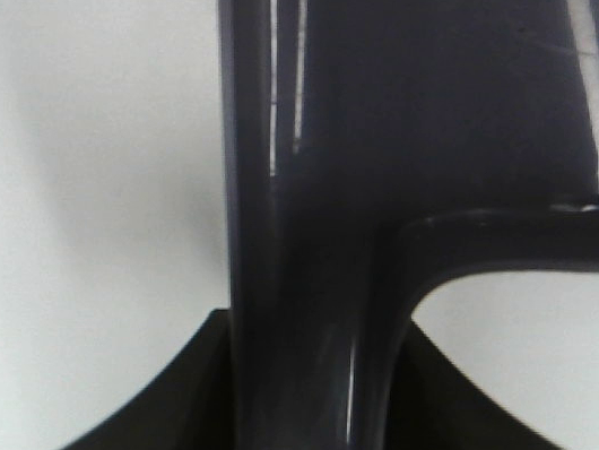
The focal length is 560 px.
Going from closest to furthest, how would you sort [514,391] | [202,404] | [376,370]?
[202,404]
[376,370]
[514,391]

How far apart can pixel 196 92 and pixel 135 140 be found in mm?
20

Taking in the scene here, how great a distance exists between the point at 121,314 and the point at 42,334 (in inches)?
0.95

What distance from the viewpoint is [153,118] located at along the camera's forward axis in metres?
0.135

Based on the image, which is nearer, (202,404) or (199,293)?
(202,404)

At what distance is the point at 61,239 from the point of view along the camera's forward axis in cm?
15.0

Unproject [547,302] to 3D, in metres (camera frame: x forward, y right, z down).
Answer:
(0.148, 0.065, 0.020)

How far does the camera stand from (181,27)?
127mm

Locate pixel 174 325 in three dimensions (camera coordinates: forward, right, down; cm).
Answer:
(15.7, -3.5, 2.8)

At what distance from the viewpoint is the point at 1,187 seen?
0.145 metres

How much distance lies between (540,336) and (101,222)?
0.121m

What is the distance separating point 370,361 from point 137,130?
7.7 cm

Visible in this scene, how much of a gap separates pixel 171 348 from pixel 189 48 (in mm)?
83

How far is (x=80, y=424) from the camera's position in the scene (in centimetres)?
17.2

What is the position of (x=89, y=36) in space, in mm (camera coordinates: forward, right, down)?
(129, -48, -43)

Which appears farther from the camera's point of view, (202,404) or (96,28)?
(96,28)

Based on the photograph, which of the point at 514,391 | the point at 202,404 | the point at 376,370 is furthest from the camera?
the point at 514,391

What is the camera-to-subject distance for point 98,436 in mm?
73

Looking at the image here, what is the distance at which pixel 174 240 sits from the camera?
0.148m

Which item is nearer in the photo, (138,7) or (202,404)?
(202,404)

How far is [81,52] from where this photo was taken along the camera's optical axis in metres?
0.130

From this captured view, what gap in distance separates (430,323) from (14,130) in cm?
11.7

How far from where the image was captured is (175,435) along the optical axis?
0.073 meters
